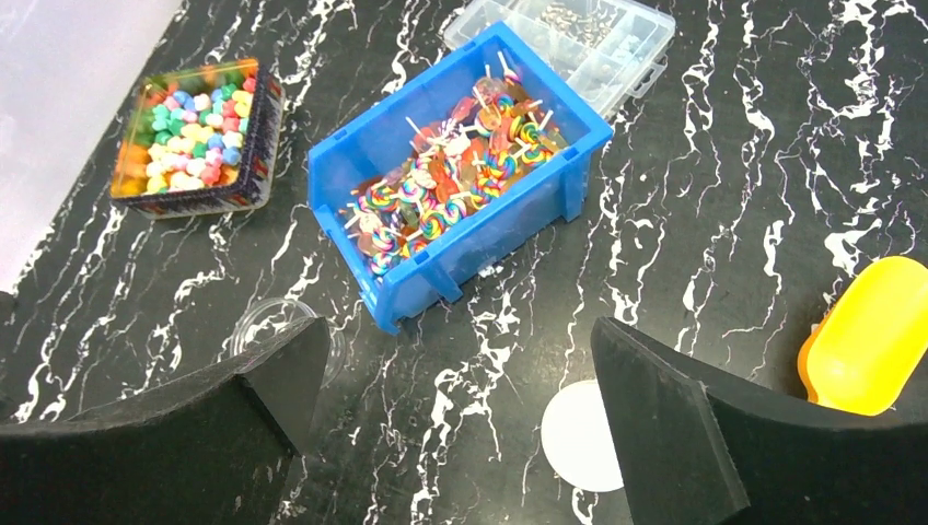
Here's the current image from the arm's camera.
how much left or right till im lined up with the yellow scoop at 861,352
right by 11.3 in
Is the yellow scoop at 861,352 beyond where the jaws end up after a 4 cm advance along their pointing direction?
yes
